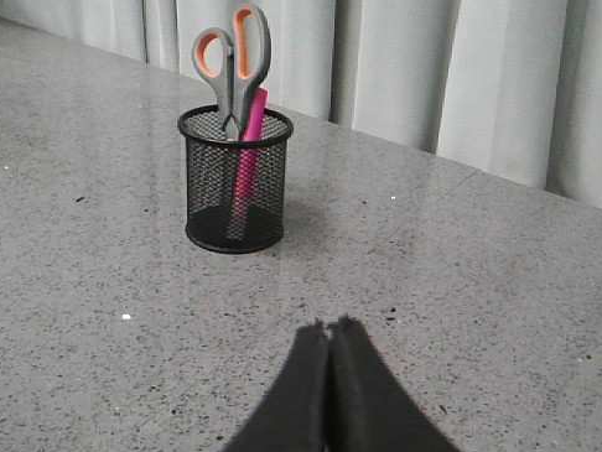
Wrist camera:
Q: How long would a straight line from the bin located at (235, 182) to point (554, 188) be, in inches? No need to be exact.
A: They're about 15in apart.
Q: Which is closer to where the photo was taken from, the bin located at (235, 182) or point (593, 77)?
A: The closer one is the bin located at (235, 182).
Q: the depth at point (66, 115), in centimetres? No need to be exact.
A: Depth: 72cm.
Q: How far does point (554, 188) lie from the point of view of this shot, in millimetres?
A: It's roughly 674mm from the lens.
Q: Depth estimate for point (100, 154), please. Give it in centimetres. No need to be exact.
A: That's 64cm.
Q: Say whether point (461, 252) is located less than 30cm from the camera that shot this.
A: no
